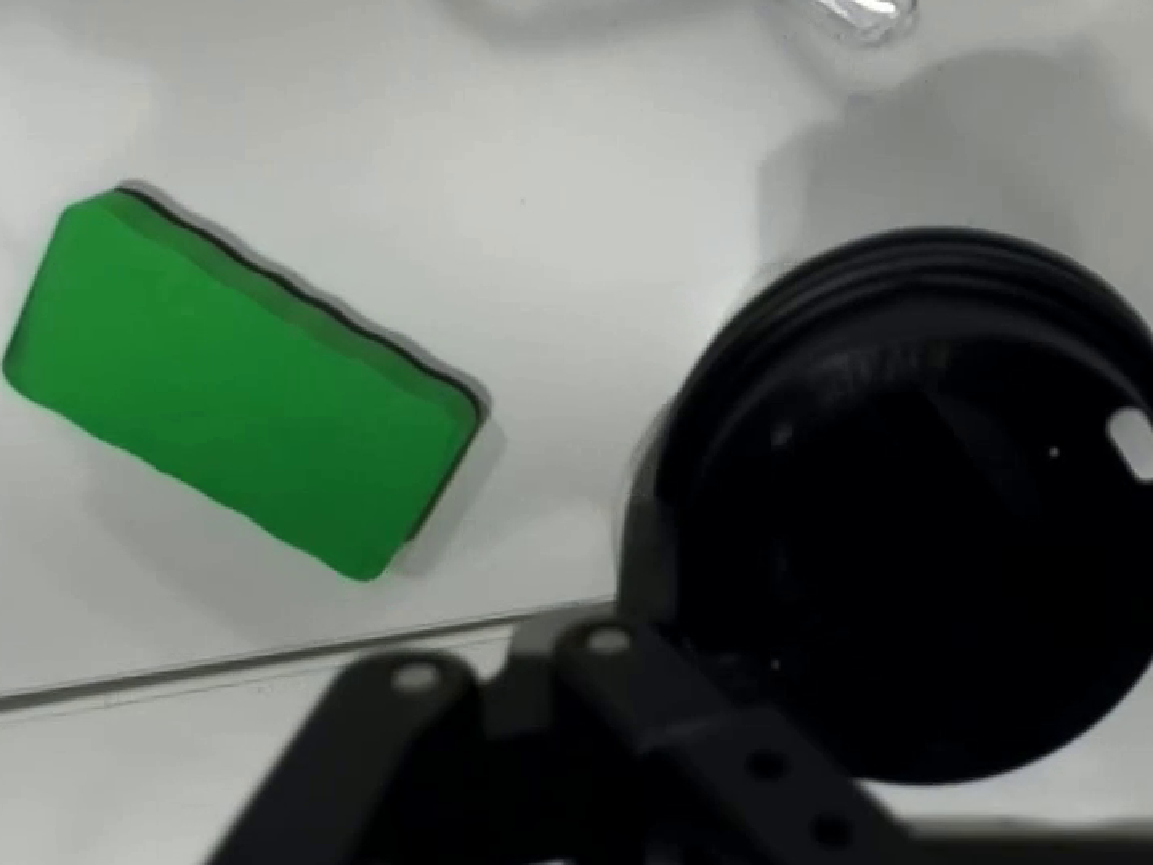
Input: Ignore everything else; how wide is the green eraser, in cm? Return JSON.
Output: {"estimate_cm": 5.8}
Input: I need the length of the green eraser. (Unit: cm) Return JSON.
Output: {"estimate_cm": 10.7}
